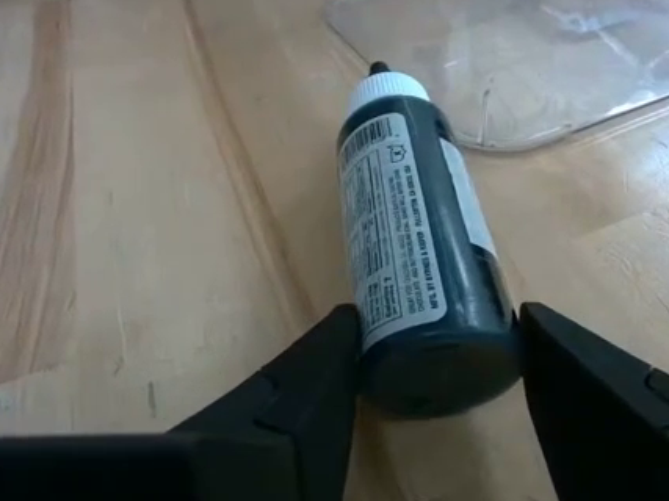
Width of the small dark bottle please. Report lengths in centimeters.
About 3.2 centimetres across.

